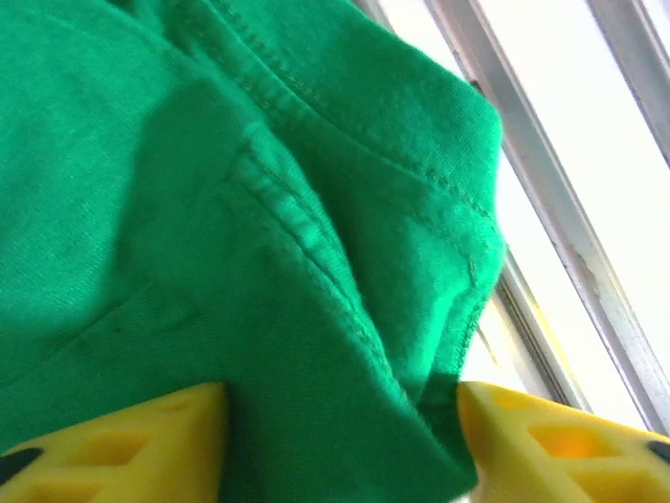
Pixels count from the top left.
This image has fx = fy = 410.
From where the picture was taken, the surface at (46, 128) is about 0.09m away.
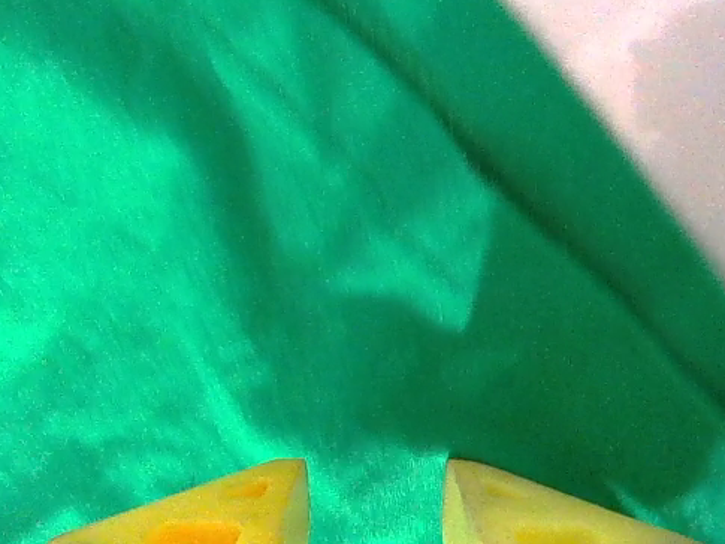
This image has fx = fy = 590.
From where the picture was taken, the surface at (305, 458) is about 0.11m away.
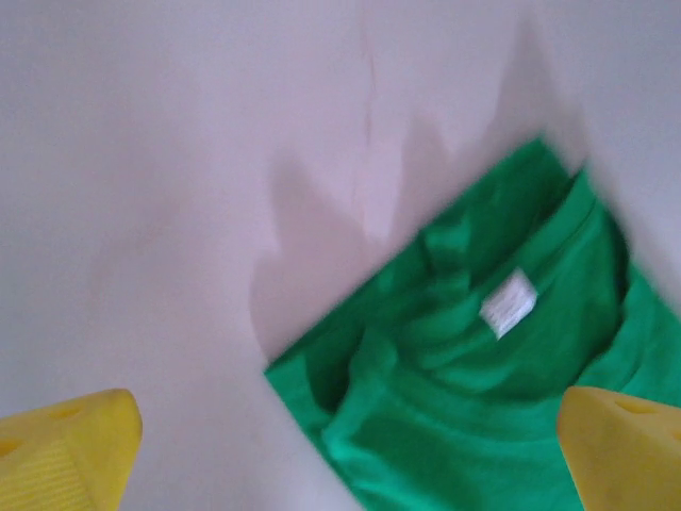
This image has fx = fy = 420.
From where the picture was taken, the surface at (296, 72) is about 0.27m away.
